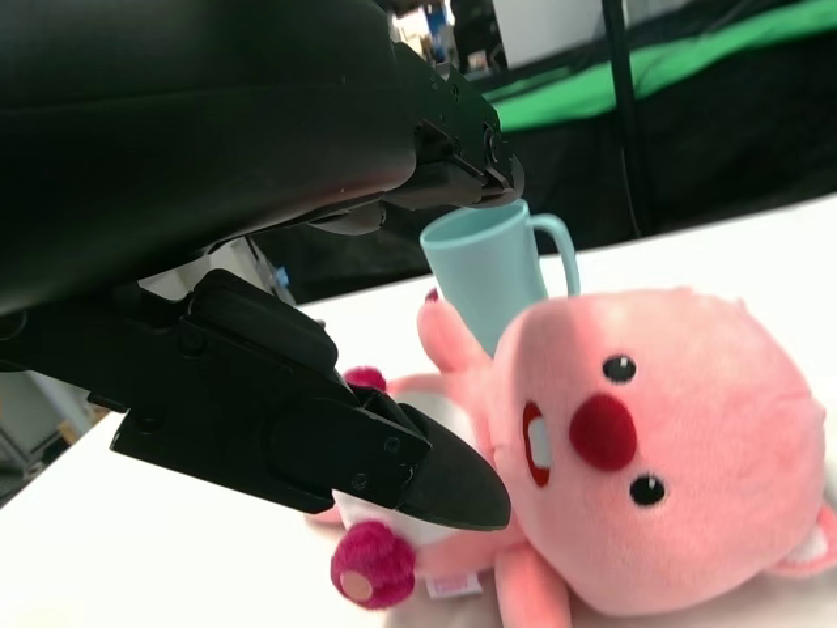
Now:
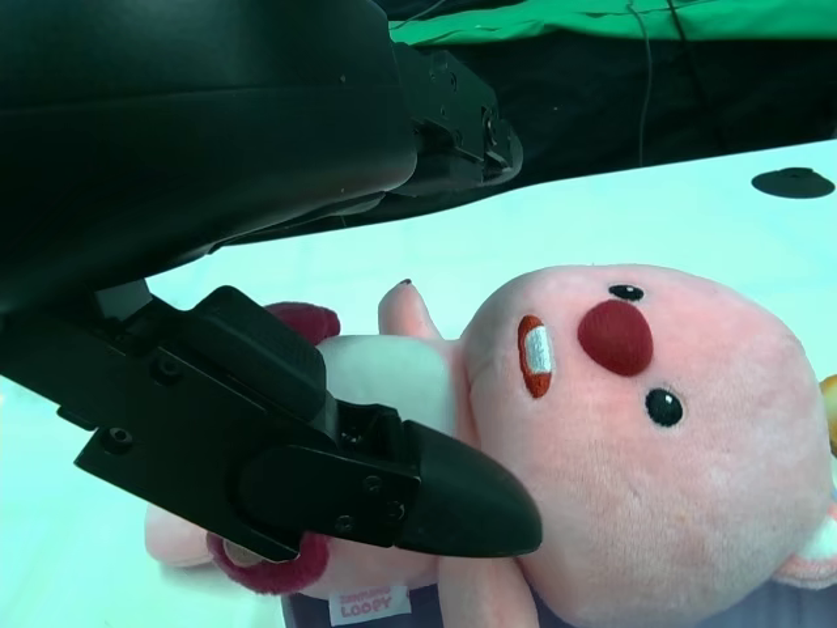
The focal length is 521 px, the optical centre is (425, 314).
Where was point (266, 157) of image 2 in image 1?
on the gripper
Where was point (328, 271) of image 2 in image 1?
[738, 257]
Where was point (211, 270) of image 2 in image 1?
[598, 267]
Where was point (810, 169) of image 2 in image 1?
out of view
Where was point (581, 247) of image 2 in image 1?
out of view
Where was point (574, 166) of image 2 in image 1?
out of view
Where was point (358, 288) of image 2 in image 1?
[790, 268]
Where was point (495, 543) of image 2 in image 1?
on the gripper
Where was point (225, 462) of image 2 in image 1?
on the gripper
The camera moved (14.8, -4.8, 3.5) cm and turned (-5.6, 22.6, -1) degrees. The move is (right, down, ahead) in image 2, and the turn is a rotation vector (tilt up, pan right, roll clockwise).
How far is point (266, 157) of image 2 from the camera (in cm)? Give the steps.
Match in image 1: it moves with the camera, so can't triangulate
Depth by eye ≈ 6.6 cm
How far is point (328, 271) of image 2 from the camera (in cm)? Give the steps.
Match in image 1: (738, 257)
Lens distortion: small
With the camera's turn undone = (738, 257) rotated by (5.6, -22.6, 1) degrees = (505, 219)
Shift in x = 505 − 328 = 177 px
Pixels from centre = 505 − 425 = 80 px
Depth = (focal length × move right − pixels from centre × move ahead) / shift = (521 × 14.8 − 80 × 3.5) / 177 = (7710.8 − 280) / 177 = 7430.8 / 177 = 42.0 cm
